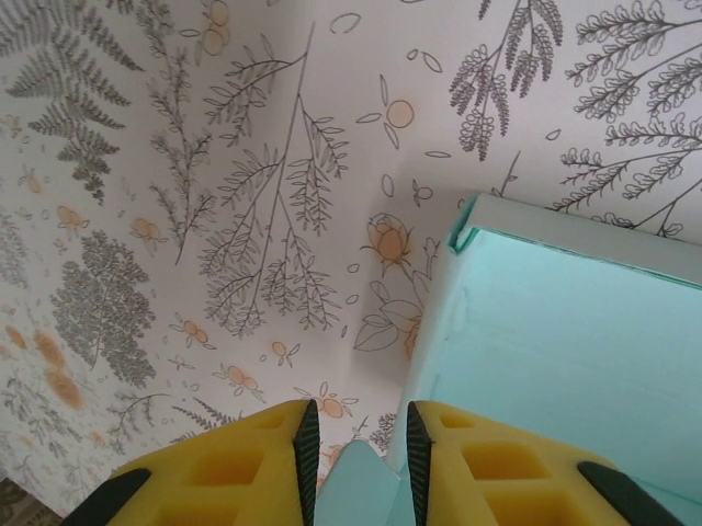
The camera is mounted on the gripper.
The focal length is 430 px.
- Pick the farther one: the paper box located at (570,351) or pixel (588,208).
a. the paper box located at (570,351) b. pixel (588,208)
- a
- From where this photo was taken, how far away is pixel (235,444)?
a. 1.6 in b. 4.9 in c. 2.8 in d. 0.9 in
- c
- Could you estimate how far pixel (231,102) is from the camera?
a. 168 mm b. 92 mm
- a
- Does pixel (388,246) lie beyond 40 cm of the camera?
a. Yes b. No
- b
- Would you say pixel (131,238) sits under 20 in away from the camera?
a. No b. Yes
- b
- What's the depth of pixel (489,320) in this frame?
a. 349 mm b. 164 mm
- b
